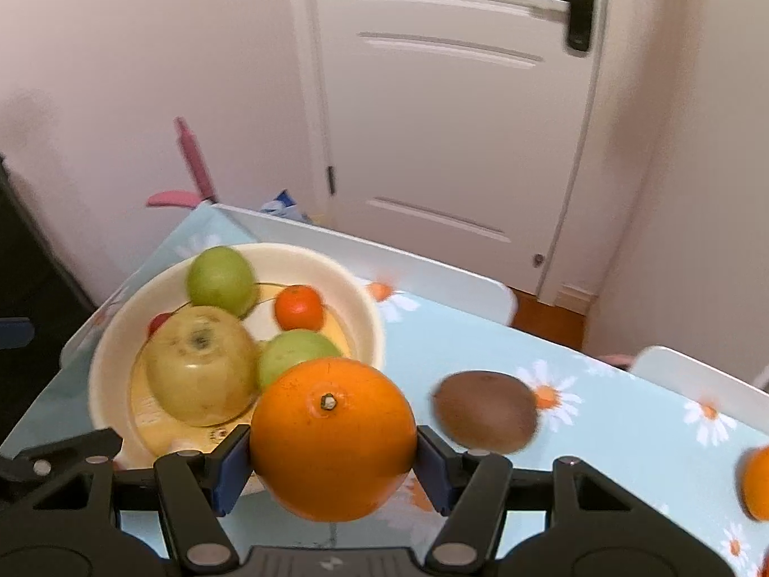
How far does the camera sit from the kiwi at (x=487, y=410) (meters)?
0.224 m.
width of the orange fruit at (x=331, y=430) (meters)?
It's about 0.050 m across.
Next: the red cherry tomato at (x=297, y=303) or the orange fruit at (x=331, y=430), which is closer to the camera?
The orange fruit, by the look of it.
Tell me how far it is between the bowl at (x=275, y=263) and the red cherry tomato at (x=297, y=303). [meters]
Estimated: 0.058 m.
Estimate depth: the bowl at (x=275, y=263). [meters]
Looks like 0.324 m.
